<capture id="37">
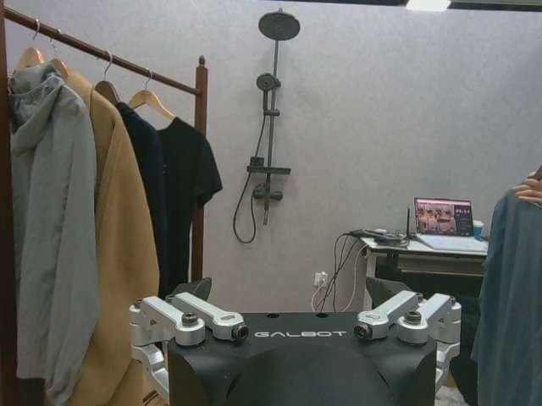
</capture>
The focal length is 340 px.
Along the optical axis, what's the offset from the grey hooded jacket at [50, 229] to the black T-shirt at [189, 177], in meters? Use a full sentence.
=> Compared with the grey hooded jacket at [50, 229], the black T-shirt at [189, 177] is farther from the lens by 0.38 m.
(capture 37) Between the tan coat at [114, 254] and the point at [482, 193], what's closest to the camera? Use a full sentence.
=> Measured from the camera, the closer of the tan coat at [114, 254] and the point at [482, 193] is the tan coat at [114, 254].
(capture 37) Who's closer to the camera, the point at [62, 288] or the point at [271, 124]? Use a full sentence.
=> Looking at the point at [62, 288] and the point at [271, 124], the camera sits closer to the point at [62, 288].
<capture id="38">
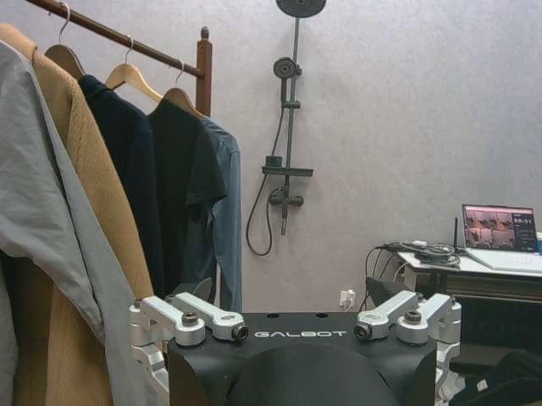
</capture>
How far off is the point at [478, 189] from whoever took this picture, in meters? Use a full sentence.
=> In camera coordinates, the point at [478, 189] has a depth of 1.85 m.
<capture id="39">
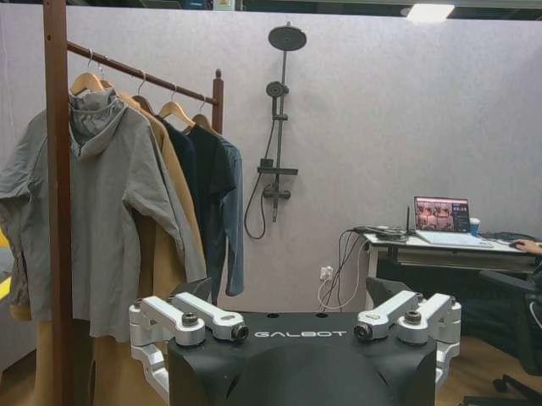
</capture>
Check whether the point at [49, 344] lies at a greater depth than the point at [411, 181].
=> No
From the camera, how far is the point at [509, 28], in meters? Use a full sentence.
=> The camera is separated from the point at [509, 28] by 2.20 m.
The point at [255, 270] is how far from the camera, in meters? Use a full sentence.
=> The depth at the point at [255, 270] is 2.46 m.
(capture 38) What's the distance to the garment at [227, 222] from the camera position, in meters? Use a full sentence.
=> Seen from the camera, the garment at [227, 222] lies at a depth of 0.90 m.
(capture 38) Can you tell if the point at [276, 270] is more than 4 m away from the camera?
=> No
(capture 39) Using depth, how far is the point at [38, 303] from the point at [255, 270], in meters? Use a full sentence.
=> The distance from the point at [38, 303] to the point at [255, 270] is 1.58 m.
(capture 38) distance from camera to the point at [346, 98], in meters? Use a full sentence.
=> The distance between the lens and the point at [346, 98] is 1.87 m.
